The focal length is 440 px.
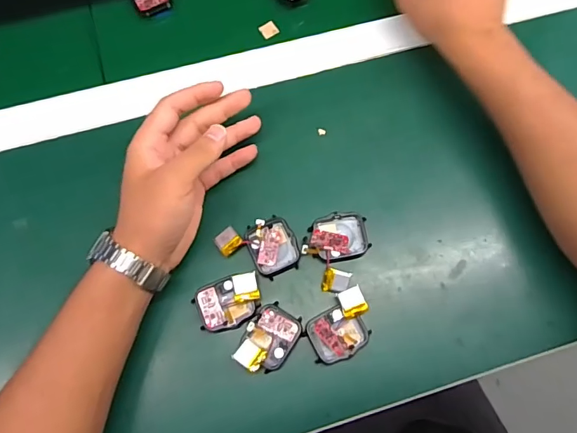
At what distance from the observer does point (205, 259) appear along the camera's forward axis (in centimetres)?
36.8

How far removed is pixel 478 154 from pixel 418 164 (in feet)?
0.171

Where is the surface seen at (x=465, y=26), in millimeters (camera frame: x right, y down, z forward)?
(144, -154, 355)

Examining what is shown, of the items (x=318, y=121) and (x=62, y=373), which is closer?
(x=62, y=373)

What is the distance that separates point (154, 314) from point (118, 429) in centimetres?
8.4

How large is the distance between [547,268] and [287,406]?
239 millimetres

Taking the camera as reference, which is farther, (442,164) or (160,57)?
(160,57)

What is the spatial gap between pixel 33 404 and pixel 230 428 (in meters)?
0.135

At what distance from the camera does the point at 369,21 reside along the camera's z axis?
454mm

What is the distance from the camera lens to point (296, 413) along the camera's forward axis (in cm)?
34.3

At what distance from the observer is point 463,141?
39.3cm

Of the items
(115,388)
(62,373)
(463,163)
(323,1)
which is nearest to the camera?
(62,373)

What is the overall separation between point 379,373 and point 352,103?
0.779 feet

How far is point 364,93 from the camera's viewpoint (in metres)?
0.413

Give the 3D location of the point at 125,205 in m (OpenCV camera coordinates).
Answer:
(-0.115, -0.008, 0.321)

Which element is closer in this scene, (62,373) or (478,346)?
(62,373)

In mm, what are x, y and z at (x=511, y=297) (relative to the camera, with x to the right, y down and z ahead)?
(185, 67, 359)

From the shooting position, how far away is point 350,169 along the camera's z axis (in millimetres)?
400

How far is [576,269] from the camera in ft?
1.137

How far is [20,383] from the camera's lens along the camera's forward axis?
0.295 meters

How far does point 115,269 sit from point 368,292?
0.636ft

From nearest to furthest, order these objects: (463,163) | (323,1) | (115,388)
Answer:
(115,388) < (463,163) < (323,1)

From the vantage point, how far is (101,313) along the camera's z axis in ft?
0.985
